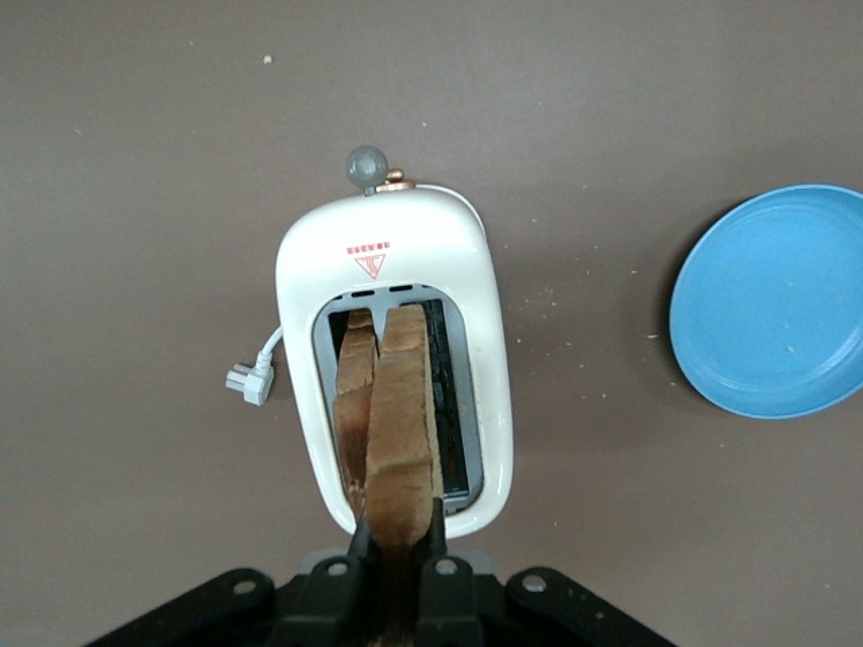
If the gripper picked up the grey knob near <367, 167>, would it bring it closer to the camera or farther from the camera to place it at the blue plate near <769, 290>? Farther
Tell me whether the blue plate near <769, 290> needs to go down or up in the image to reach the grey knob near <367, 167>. Up
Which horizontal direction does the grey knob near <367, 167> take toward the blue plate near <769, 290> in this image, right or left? Right
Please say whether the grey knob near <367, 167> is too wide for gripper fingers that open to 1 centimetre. Yes
